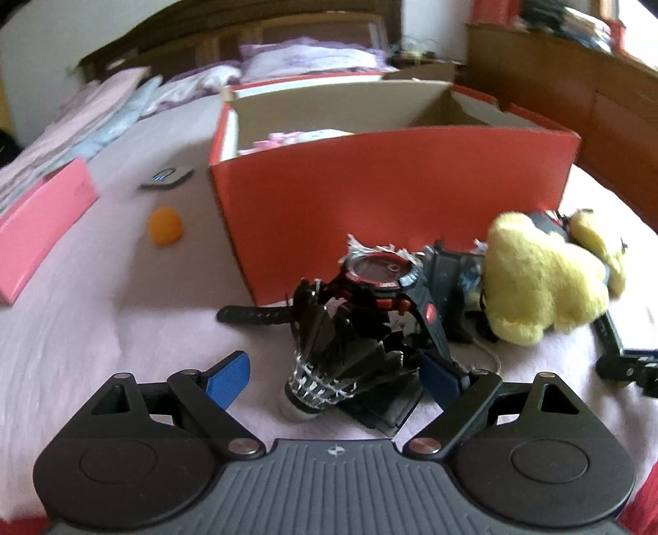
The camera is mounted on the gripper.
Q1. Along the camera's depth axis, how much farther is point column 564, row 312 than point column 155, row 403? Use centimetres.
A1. approximately 7.8cm

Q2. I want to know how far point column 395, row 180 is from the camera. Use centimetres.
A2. approximately 19.7cm

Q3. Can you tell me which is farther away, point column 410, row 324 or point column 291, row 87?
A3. point column 291, row 87

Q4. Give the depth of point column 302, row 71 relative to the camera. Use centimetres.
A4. approximately 122.9cm

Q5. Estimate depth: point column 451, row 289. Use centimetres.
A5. approximately 18.7cm

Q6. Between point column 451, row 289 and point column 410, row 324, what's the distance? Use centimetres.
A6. approximately 5.6cm

